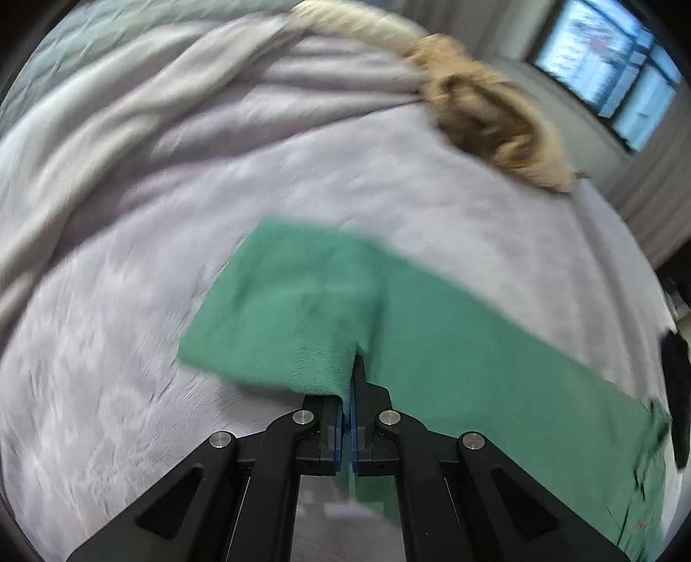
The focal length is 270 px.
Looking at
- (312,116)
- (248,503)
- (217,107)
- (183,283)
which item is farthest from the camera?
(312,116)

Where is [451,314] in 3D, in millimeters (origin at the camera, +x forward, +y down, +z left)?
(185, 19, -78)

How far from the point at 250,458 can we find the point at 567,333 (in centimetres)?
32.4

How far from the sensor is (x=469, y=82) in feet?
0.982

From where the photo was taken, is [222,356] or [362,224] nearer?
[222,356]

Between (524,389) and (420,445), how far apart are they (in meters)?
0.171

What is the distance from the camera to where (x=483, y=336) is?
0.185 m

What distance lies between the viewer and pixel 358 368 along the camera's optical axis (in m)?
0.109

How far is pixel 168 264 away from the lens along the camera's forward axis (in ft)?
0.491

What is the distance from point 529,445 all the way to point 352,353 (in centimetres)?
18.1

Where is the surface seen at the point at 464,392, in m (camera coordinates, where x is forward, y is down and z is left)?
(0.159, 0.072, -0.082)

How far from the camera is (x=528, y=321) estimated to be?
0.703 feet

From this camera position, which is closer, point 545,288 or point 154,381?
point 154,381

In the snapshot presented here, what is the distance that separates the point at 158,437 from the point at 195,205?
6.56 inches

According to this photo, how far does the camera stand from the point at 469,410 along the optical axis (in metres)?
0.154

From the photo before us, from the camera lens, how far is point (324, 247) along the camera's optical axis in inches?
6.74

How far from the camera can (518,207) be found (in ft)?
1.074

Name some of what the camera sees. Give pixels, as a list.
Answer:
- window [613,65]
- pale lilac bedspread [108,346]
